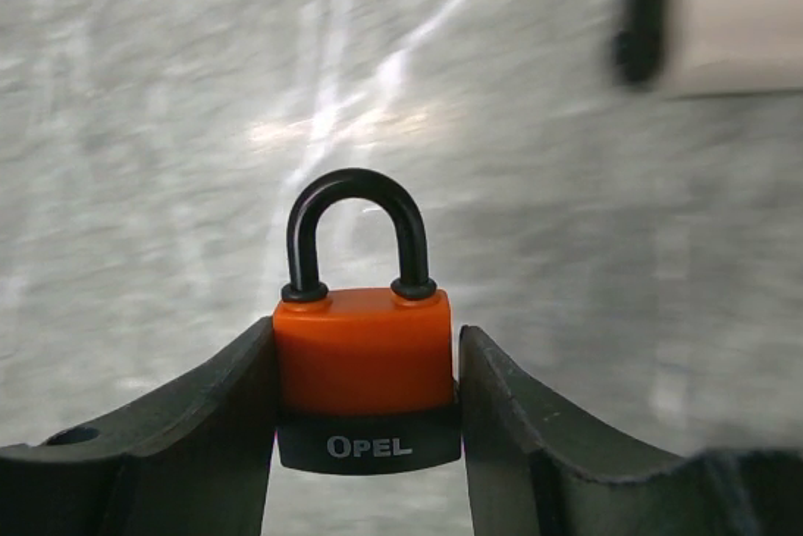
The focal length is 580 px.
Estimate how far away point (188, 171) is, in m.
0.268
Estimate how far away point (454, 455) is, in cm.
13.7
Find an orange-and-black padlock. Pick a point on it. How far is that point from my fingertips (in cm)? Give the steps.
Where the fingertips would meet: pixel (375, 335), depth ≈ 14.9 cm
Orange-and-black padlock: pixel (366, 366), depth ≈ 13.1 cm
Ahead = object depth - fingertip depth = 13.1 - 14.9 = -1.8 cm
Right of the fingertips ≈ -0.1 cm
Down from the fingertips ≈ 0.5 cm
Straight-line distance = √(ahead² + right² + down²) = √((-1.8)² + (-0.1)² + 0.5²) = 1.9 cm
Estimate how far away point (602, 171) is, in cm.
23.7
